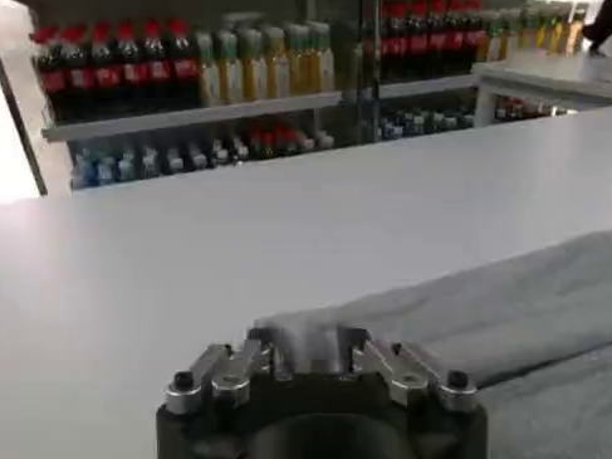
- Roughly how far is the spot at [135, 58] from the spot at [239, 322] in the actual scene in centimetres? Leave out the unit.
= 108.8
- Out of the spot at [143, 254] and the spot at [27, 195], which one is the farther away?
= spot at [27, 195]
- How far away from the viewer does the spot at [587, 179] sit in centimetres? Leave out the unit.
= 47.5
